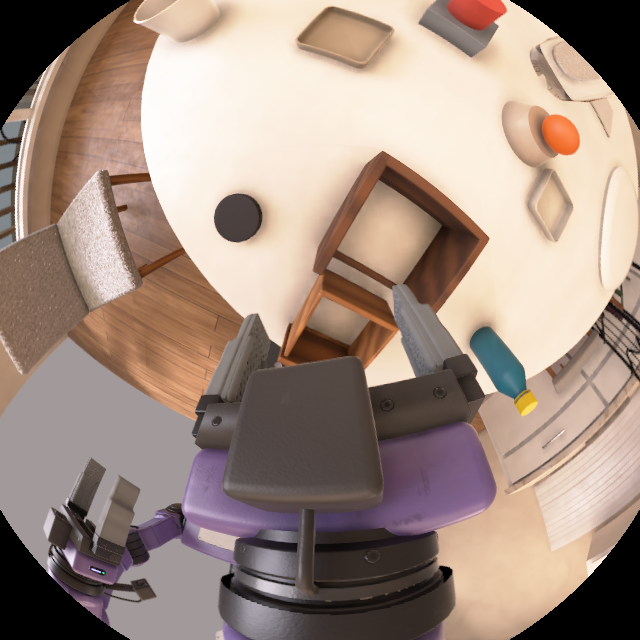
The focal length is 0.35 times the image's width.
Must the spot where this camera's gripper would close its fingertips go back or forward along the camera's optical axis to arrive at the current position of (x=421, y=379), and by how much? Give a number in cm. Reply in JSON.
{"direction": "back", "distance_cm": 9.0}

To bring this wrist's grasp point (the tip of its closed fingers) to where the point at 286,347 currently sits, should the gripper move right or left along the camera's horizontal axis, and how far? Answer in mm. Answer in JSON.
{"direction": "left", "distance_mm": 45}

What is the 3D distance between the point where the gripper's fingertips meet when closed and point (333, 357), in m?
0.15

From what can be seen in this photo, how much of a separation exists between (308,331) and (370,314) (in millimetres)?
121

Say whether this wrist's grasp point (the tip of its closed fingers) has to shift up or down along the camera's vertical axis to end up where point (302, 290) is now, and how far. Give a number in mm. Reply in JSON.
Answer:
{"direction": "up", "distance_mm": 36}

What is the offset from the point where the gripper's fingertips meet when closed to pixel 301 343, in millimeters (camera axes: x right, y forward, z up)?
(-29, 134, -34)

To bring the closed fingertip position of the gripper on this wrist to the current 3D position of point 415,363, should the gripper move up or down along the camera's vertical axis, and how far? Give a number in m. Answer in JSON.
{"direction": "down", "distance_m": 0.027}

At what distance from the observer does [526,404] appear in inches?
7.26

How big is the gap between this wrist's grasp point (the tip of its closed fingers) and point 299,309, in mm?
155

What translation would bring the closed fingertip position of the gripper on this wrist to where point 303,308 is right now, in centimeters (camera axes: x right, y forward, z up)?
(-2.5, 11.3, 1.1)

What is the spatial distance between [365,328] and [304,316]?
0.349ft

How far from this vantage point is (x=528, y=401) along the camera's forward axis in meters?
0.18

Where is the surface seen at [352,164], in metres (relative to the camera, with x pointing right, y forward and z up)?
(0.036, 0.207, 0.174)

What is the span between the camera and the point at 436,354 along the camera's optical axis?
87mm

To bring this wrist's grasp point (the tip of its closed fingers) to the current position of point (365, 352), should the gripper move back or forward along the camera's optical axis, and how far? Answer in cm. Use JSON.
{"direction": "forward", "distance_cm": 11.5}

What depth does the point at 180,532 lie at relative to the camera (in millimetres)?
338

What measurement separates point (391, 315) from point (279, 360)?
0.460ft

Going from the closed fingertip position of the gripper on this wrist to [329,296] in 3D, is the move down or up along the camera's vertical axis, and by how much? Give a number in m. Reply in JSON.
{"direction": "up", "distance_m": 0.019}

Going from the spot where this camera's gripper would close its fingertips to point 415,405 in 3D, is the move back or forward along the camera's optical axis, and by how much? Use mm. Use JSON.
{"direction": "back", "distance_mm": 97}

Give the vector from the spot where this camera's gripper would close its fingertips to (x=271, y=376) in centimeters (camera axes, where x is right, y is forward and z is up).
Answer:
(-1.8, -10.3, -1.8)
